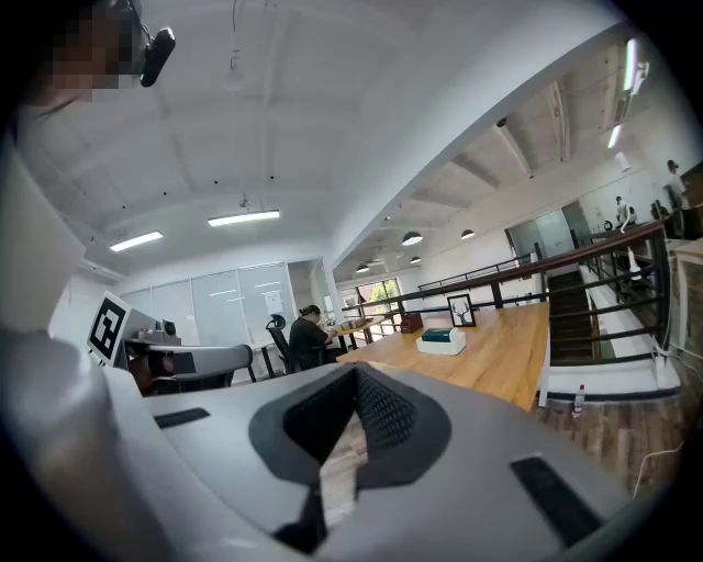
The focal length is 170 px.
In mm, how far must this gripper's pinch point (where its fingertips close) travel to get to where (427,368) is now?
651

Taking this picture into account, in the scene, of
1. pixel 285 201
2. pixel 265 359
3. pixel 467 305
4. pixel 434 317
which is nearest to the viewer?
pixel 467 305

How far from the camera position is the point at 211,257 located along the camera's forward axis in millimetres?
3115

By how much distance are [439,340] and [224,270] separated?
4.160 metres

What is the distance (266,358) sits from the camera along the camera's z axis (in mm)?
2702

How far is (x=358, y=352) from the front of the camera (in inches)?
40.79

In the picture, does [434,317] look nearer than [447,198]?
Yes

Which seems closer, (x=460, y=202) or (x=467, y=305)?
(x=467, y=305)

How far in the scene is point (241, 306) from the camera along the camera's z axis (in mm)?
3183

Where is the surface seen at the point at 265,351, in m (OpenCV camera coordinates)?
(-1.653, 1.320, 2.756)

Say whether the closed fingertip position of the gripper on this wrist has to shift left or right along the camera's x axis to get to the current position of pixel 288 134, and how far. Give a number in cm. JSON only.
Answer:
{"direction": "left", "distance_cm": 103.1}

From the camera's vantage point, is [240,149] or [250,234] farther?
[250,234]

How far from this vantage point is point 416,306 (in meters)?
7.264

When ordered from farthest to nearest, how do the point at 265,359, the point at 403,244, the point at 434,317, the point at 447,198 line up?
the point at 447,198 > the point at 403,244 > the point at 265,359 > the point at 434,317

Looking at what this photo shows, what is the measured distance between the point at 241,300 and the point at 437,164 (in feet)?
13.413

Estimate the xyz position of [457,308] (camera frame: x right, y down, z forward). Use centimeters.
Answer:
(64.1, 17.3, 92.9)

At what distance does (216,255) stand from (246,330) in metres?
1.869

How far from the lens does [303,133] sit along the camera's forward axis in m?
2.092

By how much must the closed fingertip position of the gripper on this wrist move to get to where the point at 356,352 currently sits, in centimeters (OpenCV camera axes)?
(2.3, 42.1, 94.0)

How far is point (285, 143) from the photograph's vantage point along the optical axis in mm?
2157

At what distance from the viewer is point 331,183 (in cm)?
332.3

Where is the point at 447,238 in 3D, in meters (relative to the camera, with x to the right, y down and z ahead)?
(3.656, -1.660, 5.915)

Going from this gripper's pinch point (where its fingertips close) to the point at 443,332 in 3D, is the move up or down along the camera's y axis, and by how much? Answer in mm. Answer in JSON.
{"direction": "down", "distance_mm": 182}

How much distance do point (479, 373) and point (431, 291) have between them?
1.340m

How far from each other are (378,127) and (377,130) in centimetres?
3.4

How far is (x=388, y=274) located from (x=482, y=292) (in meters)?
3.716

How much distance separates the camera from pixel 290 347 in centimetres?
166.6
